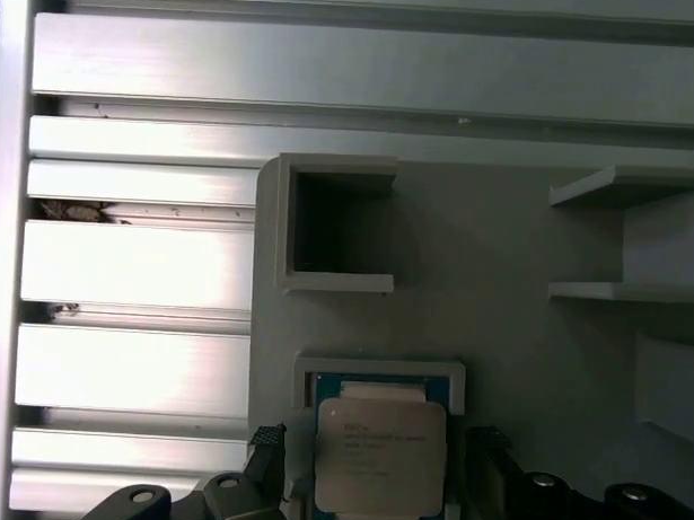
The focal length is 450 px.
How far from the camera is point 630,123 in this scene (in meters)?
0.169

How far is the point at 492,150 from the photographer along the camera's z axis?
0.557 ft

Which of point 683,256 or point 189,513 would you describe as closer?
point 189,513

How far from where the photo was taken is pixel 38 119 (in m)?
0.172

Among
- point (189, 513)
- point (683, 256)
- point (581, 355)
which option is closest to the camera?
point (189, 513)

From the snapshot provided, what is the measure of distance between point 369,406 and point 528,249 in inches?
3.15

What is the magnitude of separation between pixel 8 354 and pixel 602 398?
0.224m

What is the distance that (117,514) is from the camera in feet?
0.293

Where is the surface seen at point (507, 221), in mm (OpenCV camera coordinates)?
(58, -14, 162)

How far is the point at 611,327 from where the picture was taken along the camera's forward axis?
161 mm

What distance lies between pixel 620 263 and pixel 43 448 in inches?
8.98

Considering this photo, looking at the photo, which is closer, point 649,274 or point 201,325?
point 649,274

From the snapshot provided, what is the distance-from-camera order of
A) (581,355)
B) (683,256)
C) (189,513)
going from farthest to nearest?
(581,355) > (683,256) > (189,513)

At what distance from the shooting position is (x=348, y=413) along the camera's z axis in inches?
5.76

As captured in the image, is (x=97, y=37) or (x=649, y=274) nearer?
(x=649, y=274)

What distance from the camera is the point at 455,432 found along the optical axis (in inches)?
6.10

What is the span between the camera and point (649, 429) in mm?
160

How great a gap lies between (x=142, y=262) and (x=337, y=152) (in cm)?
8.5

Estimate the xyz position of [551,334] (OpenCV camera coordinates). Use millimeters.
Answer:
(74, 27, 161)

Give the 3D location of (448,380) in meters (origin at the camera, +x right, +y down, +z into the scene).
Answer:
(0.034, 0.041, 0.150)

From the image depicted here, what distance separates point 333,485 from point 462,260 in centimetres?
8.9

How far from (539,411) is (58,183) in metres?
0.201

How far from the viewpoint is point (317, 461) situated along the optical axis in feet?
0.479
